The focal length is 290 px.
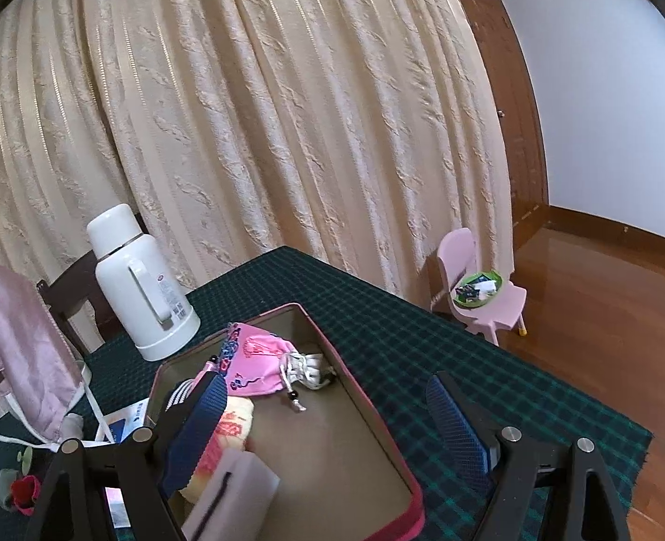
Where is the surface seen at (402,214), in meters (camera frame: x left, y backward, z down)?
(-0.242, -0.969, -0.196)

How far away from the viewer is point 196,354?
0.920 feet

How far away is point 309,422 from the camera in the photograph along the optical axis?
0.22 meters

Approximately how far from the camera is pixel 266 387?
232 mm

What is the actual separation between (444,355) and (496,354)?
51 mm

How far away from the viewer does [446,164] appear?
0.98 m

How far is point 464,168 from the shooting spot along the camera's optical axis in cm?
105.4

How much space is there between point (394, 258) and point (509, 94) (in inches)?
60.50

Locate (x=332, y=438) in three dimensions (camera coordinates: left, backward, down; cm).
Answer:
(-0.1, -20.2, 13.2)

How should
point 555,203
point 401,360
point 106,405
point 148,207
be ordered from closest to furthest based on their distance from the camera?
point 401,360 → point 106,405 → point 148,207 → point 555,203

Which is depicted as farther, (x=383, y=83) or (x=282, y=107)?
(x=383, y=83)

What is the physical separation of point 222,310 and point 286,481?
0.35 metres

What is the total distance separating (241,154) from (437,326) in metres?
0.62

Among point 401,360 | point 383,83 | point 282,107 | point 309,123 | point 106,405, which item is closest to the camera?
point 401,360

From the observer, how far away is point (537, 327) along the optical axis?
112.7cm

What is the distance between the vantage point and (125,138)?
0.48m

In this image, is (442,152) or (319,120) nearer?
(319,120)

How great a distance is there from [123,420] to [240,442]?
0.427 feet

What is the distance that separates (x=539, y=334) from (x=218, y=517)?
142.9cm

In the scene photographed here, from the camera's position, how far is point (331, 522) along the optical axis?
0.14 metres

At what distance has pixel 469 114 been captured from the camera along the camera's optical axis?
3.281 ft

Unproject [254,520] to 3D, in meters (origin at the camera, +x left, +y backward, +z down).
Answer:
(0.051, -0.129, 0.159)

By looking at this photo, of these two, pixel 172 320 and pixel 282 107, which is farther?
pixel 282 107
